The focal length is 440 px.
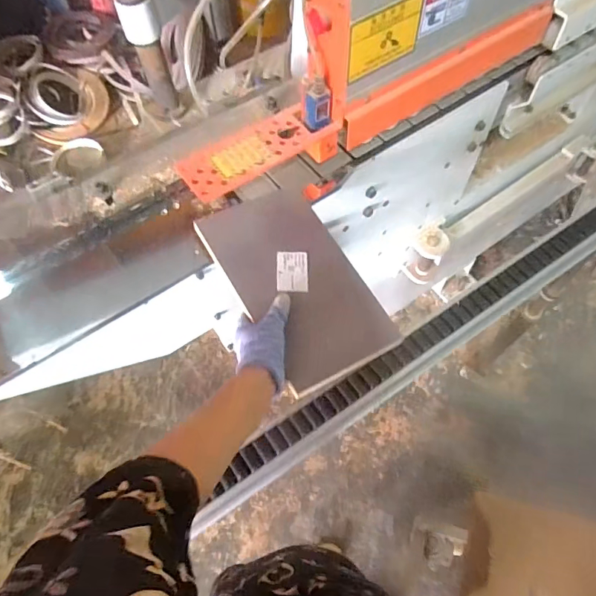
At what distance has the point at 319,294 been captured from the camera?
572 mm

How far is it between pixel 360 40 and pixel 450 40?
0.583ft

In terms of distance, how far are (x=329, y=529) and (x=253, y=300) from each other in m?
1.00

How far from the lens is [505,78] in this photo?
2.687 feet

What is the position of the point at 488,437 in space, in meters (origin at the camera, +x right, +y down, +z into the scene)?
(0.596, 0.439, 1.311)

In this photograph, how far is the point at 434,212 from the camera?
3.345 feet

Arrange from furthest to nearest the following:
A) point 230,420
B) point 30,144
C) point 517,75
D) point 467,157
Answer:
point 30,144 → point 467,157 → point 517,75 → point 230,420

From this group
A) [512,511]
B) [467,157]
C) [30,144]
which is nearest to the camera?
[512,511]

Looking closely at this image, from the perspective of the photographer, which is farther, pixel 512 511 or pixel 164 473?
pixel 512 511

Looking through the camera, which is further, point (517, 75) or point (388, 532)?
point (388, 532)

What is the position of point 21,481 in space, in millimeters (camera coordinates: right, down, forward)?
(-896, 603, 1426)

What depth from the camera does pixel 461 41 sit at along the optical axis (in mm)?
683

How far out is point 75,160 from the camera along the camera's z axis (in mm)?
2091

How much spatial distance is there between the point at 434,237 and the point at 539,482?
83.9 centimetres

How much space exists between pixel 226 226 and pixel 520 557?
0.67 m

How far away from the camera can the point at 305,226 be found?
62.4 cm

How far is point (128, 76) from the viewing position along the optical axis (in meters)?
2.15

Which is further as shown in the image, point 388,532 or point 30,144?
point 30,144

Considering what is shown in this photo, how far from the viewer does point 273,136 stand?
65.8 centimetres

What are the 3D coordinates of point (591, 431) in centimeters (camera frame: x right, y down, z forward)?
(93.7, 42.8, 132.2)

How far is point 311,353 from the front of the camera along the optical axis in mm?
541

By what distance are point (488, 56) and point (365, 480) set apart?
1.10 m

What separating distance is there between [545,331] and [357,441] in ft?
2.41
